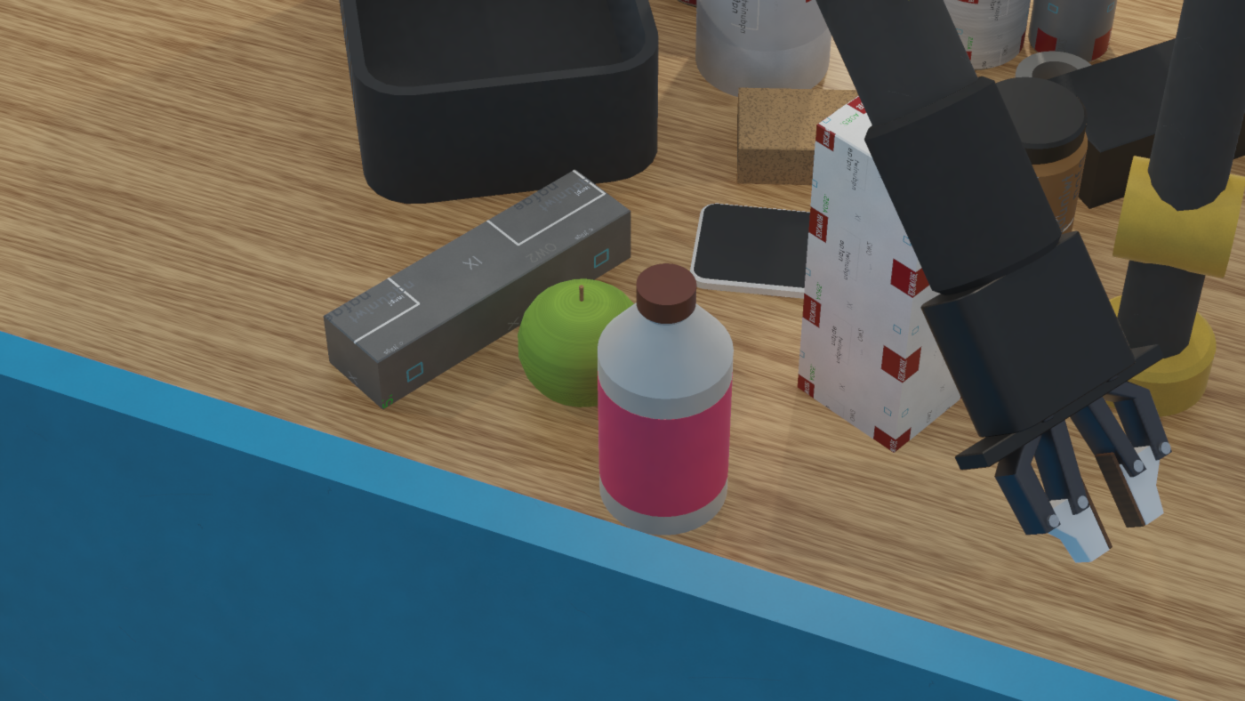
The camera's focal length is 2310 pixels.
the bottle at <664, 407> observed depth - 3.8ft
depth at point <1156, 382> - 4.1ft
the box at <475, 287> depth estimate - 4.3ft
point <608, 333> distance to camera - 3.9ft
camera depth of point <422, 279> - 4.3ft
estimated 3D distance, the box at <475, 287> to point <608, 333> - 0.5ft
point <1137, 324> distance from viewpoint - 4.1ft
